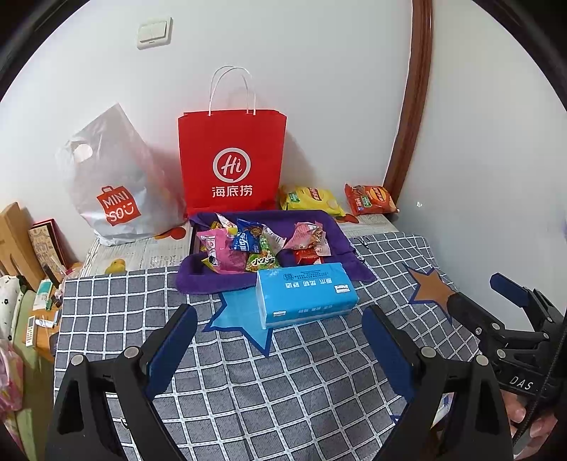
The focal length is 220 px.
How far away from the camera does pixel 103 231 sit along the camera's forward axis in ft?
1.317

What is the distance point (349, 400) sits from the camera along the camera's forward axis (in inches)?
9.83

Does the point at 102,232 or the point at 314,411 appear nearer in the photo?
the point at 314,411

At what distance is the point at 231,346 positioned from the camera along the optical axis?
0.308m

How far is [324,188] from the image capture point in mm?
696

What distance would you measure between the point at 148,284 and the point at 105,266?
153mm

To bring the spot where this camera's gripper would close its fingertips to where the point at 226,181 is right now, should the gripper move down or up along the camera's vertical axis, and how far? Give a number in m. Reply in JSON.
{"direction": "up", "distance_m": 0.184}

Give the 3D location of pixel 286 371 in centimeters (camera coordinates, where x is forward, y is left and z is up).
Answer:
(28.6, -1.0, -18.7)

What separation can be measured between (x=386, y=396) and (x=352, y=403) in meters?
0.058

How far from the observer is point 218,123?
0.386 m

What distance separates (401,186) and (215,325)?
0.783 metres

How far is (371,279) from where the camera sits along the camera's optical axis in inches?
17.23

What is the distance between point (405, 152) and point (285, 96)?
46.8cm

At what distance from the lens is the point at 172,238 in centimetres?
48.8

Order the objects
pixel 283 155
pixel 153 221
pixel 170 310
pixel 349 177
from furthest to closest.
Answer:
pixel 349 177
pixel 283 155
pixel 153 221
pixel 170 310

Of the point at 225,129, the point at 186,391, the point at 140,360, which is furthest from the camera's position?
the point at 225,129

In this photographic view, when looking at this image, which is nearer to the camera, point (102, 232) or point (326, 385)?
point (326, 385)

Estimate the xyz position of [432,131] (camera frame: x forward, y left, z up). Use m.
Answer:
(0.515, -0.504, 0.380)

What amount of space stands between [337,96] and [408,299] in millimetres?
555

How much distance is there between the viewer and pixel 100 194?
0.345 m

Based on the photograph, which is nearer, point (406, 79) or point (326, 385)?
point (326, 385)

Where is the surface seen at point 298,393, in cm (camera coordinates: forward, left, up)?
(25.7, -2.6, -20.9)

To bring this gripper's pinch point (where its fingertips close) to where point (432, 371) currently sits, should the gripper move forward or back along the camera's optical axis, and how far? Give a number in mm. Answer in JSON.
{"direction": "back", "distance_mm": 77}

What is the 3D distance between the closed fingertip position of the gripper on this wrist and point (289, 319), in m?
0.216

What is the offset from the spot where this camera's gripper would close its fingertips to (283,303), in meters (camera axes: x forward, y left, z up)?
(0.188, -0.006, -0.051)

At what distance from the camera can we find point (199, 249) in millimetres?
456

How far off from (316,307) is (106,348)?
36.8cm
